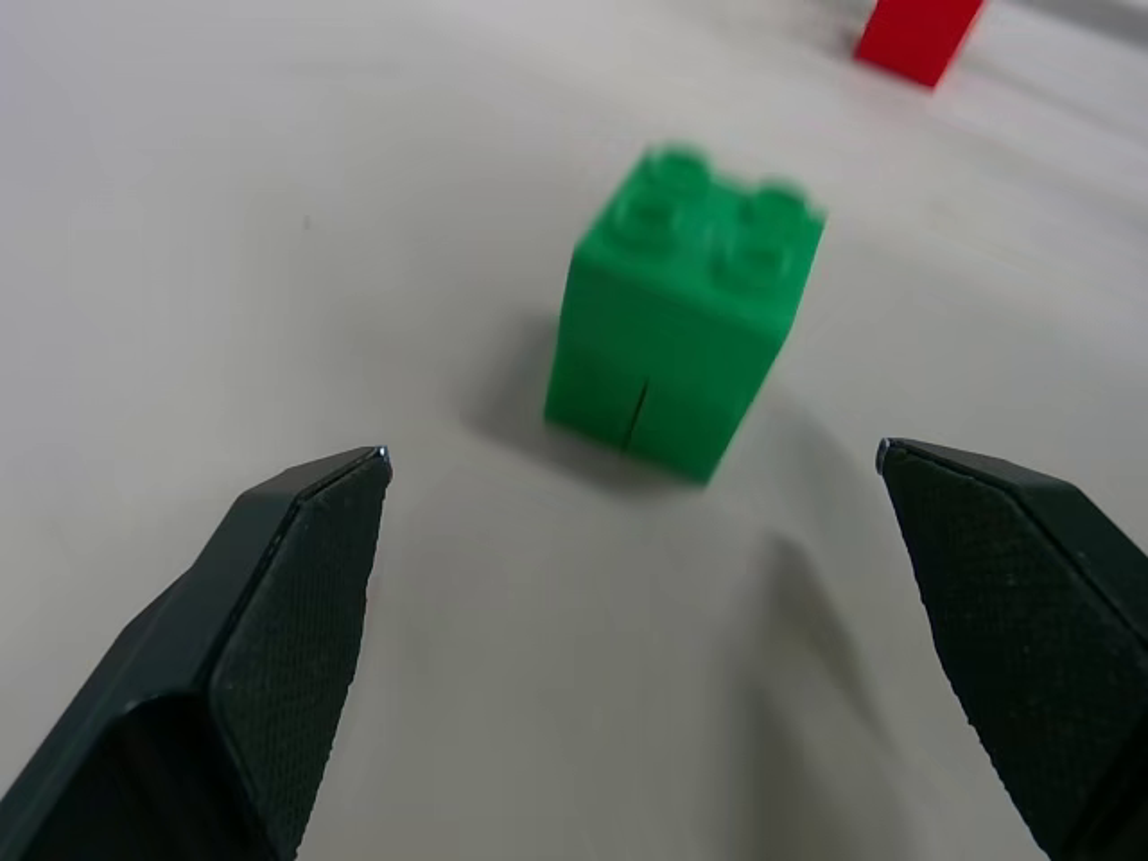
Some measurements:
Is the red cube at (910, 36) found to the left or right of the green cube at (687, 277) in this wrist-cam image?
Right
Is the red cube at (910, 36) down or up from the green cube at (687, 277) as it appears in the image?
Up
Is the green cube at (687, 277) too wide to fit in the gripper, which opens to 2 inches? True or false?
False
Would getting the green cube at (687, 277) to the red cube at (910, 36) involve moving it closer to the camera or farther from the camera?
Farther
